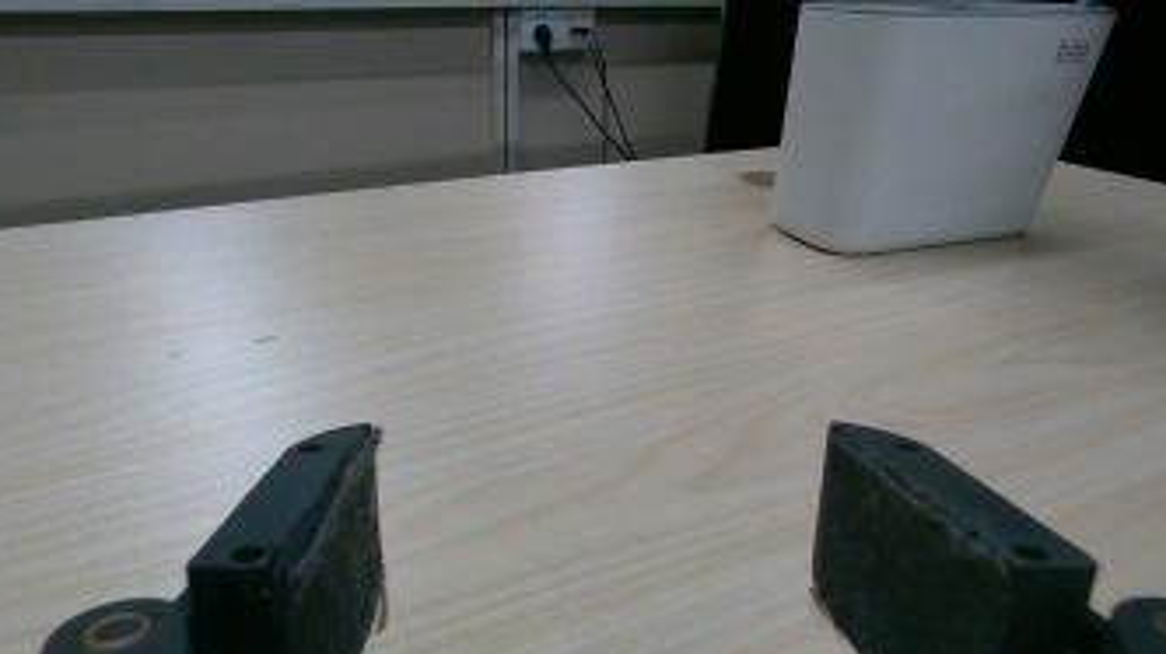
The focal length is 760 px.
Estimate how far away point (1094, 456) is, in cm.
24.9
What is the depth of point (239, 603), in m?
0.067
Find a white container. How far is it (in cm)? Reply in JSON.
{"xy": [940, 89], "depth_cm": 34.3}
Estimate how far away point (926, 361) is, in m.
0.307
